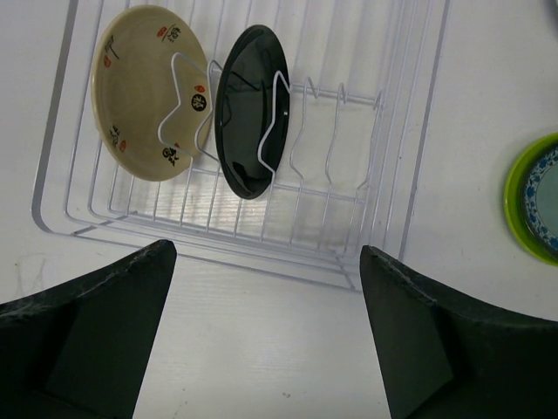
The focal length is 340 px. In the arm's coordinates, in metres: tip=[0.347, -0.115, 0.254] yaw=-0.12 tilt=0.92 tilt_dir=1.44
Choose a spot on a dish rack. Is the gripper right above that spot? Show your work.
Dish rack: at (363, 57)
Where the gripper would land: (273, 237)
Error right in the image ≈ 0.099 m
Error up in the image ≈ 0.201 m
Image right, in the arm's axes = (cos(yaw), sin(yaw)) = (cos(-0.12), sin(-0.12)) = (0.993, -0.120)
Image up, in the arm's axes = (-sin(yaw), cos(yaw)) = (0.120, 0.993)
Move = error right × image right + error up × image up = 0.099 × (0.993, -0.120) + 0.201 × (0.120, 0.993) = (0.122, 0.188) m
Goal = tip + move = (0.347, -0.115) + (0.122, 0.188) = (0.469, 0.073) m
Distance to move = √(0.122² + 0.188²) = 0.224 m
Lined up (within 0.02 m)? 0.224 ≥ 0.02, so no
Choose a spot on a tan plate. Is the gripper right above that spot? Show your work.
Tan plate: at (132, 83)
Where the gripper would land: (273, 237)
Error right in the image ≈ -0.120 m
Error up in the image ≈ 0.133 m
Image right, in the arm's axes = (cos(yaw), sin(yaw)) = (cos(-0.12), sin(-0.12)) = (0.993, -0.120)
Image up, in the arm's axes = (-sin(yaw), cos(yaw)) = (0.120, 0.993)
Move = error right × image right + error up × image up = -0.120 × (0.993, -0.120) + 0.133 × (0.120, 0.993) = (-0.103, 0.146) m
Goal = tip + move = (0.347, -0.115) + (-0.103, 0.146) = (0.244, 0.031) m
Distance to move = √((-0.103)² + 0.146²) = 0.179 m
Lined up (within 0.02 m)? 0.179 ≥ 0.02, so no
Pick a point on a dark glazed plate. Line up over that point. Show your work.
Dark glazed plate: at (256, 57)
Where the gripper would land: (273, 237)
Error right in the image ≈ -0.013 m
Error up in the image ≈ 0.147 m
Image right, in the arm's axes = (cos(yaw), sin(yaw)) = (cos(-0.12), sin(-0.12)) = (0.993, -0.120)
Image up, in the arm's axes = (-sin(yaw), cos(yaw)) = (0.120, 0.993)
Move = error right × image right + error up × image up = -0.013 × (0.993, -0.120) + 0.147 × (0.120, 0.993) = (0.005, 0.148) m
Goal = tip + move = (0.347, -0.115) + (0.005, 0.148) = (0.352, 0.033) m
Distance to move = √(0.005² + 0.148²) = 0.148 m
Lined up already (within 0.02 m)? 0.148 ≥ 0.02, so no
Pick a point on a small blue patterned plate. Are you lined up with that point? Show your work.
Small blue patterned plate: at (539, 194)
Where the gripper would land: (273, 237)
Error right in the image ≈ 0.286 m
Error up in the image ≈ 0.050 m
Image right, in the arm's axes = (cos(yaw), sin(yaw)) = (cos(-0.12), sin(-0.12)) = (0.993, -0.120)
Image up, in the arm's axes = (-sin(yaw), cos(yaw)) = (0.120, 0.993)
Move = error right × image right + error up × image up = 0.286 × (0.993, -0.120) + 0.050 × (0.120, 0.993) = (0.290, 0.015) m
Goal = tip + move = (0.347, -0.115) + (0.290, 0.015) = (0.637, -0.100) m
Distance to move = √(0.290² + 0.015²) = 0.290 m
Lined up (within 0.02 m)? 0.290 ≥ 0.02, so no
